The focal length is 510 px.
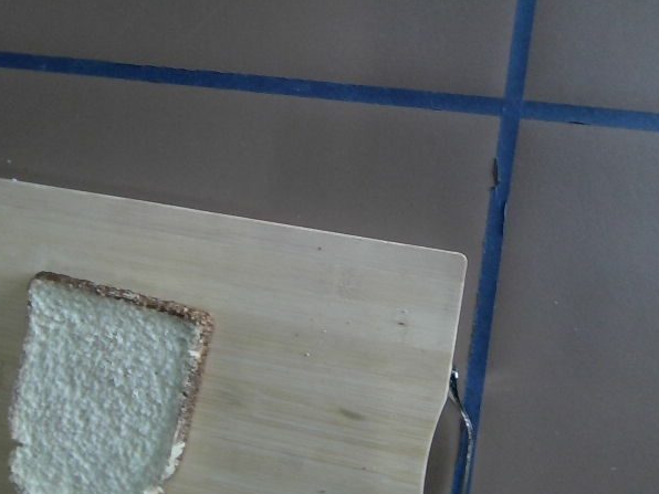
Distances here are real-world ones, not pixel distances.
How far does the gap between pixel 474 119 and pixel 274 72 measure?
0.121 metres

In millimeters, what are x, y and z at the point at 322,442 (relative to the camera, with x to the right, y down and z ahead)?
(-4, 111, 292)

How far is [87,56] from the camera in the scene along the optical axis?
31.7 centimetres

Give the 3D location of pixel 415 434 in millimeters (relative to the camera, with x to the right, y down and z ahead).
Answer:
(48, 105, 287)

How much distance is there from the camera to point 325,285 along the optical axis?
29.2 centimetres

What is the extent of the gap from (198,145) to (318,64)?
87 mm

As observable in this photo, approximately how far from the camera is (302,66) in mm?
303

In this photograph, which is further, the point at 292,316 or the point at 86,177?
the point at 86,177

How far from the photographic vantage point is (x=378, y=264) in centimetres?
28.9

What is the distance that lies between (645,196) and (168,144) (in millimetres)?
277

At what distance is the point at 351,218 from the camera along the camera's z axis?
0.300 metres

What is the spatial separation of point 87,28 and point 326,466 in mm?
303

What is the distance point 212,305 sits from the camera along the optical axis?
0.299 meters

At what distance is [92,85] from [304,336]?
0.669 ft

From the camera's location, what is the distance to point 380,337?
0.945 feet

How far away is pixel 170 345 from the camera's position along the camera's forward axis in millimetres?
295

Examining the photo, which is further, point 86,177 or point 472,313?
point 86,177

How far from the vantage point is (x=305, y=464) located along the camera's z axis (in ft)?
0.962

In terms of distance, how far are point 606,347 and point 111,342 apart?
0.928ft

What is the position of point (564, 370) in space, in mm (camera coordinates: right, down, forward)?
(132, 70, 289)
